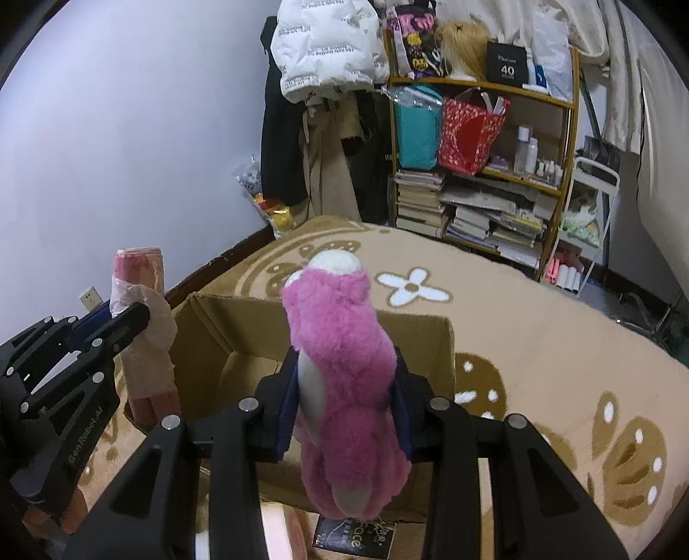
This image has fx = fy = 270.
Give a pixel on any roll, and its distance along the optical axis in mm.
x=138, y=267, 135 millimetres
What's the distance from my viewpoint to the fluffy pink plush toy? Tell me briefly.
Estimated at 84 millimetres.
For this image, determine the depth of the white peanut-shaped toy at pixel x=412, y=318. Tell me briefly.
This image doesn't seem to have a white peanut-shaped toy in it.
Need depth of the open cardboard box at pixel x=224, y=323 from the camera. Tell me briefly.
I'd say 264 millimetres.
